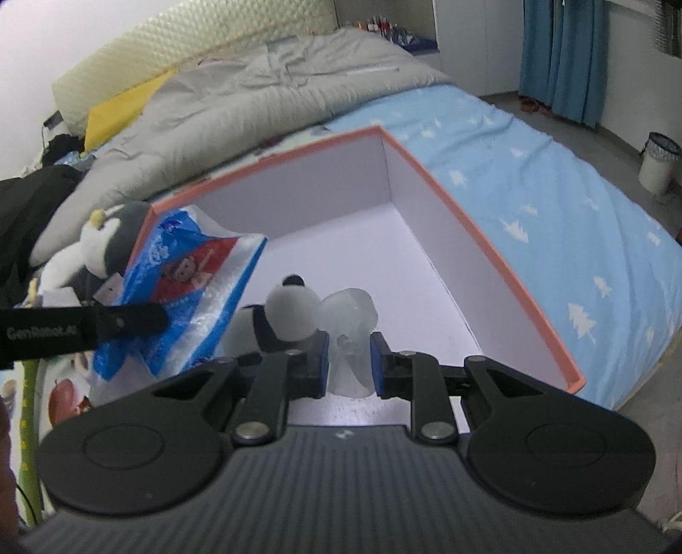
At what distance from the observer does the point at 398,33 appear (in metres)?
1.453

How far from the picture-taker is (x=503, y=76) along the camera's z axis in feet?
5.439

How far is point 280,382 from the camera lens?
0.077 metres

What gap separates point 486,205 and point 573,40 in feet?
6.000

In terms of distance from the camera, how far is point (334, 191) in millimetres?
394

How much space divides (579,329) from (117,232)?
58.6cm

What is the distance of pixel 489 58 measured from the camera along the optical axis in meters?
1.534

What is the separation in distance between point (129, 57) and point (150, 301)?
6.404ft

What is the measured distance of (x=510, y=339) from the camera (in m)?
0.193

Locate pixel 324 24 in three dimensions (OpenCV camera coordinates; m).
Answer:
(-0.133, -1.400, 1.467)

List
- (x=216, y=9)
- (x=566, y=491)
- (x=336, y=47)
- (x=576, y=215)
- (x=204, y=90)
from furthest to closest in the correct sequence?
(x=216, y=9), (x=336, y=47), (x=204, y=90), (x=576, y=215), (x=566, y=491)

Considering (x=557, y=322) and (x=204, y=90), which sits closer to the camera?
(x=557, y=322)

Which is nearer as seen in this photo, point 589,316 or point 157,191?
point 589,316

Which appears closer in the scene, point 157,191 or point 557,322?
point 557,322

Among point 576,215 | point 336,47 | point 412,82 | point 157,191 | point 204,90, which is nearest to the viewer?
point 576,215

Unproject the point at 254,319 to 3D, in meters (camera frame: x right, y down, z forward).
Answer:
(-0.078, 0.048, 0.258)

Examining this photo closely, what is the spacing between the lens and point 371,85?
2.271 feet

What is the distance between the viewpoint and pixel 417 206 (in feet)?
1.056

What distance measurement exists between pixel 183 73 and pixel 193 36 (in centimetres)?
77.8

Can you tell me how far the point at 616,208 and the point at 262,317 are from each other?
0.502 metres

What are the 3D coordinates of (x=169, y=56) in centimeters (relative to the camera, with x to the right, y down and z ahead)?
(-101.5, -118.3, 130.3)

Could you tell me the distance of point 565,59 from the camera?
124.3 centimetres

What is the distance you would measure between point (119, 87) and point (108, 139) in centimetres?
40.5
